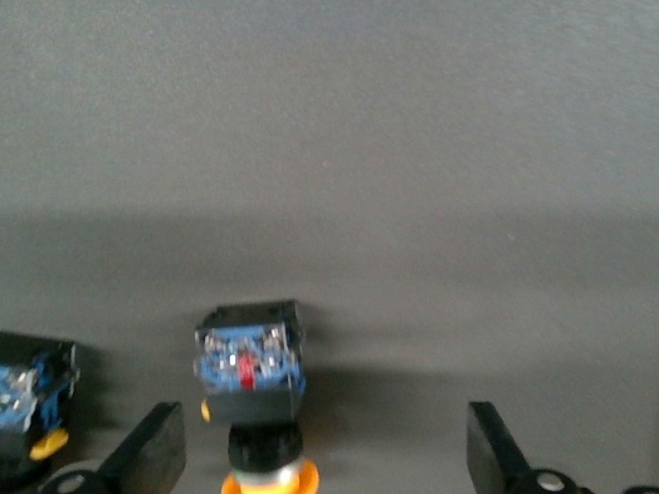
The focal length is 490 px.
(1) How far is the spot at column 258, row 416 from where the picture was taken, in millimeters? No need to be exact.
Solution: 184
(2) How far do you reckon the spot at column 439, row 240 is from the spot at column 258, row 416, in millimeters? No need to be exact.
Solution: 97
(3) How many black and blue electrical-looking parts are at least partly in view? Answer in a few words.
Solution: Two parts
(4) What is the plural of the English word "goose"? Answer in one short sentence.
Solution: The plural of "goose" is "geese".
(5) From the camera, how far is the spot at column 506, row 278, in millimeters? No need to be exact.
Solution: 194
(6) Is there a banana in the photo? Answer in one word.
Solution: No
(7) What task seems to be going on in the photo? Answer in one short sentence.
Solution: A gripper seems to be getting ready to pick up a small electrical part from a grey surface.
